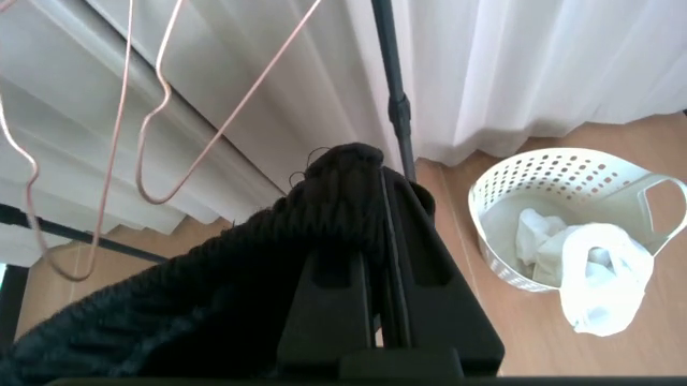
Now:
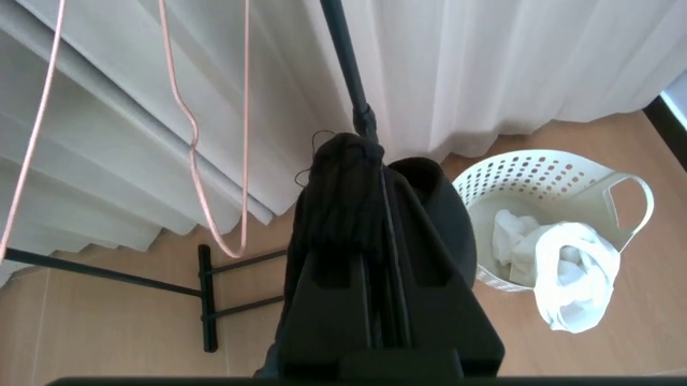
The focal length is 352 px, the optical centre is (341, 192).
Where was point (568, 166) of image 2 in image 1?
[601, 166]
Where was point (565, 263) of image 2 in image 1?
[593, 265]
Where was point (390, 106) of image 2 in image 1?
[418, 99]
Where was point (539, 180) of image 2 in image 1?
[568, 180]
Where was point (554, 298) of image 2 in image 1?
[580, 300]
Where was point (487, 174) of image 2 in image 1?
[515, 171]
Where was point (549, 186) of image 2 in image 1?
[578, 186]
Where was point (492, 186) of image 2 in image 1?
[518, 184]
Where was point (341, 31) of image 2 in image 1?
[385, 19]
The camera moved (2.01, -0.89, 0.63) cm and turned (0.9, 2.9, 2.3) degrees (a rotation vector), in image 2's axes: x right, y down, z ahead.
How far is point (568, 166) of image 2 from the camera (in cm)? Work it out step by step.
Same point in image 1: (601, 166)
Lens distortion: small
With the camera's turn undone = (601, 166) rotated by (-0.9, -2.9, -2.3) degrees = (573, 163)
Shift in x = 573 - 568 = 5 px, too small to triangulate
Depth ≈ 96.2 cm
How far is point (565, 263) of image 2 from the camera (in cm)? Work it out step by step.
Same point in image 1: (593, 265)
Lens distortion: small
With the camera's turn undone = (593, 265) rotated by (-0.9, -2.9, -2.3) degrees = (570, 259)
Shift in x = 570 - 565 = 5 px, too small to triangulate
Depth ≈ 86.2 cm
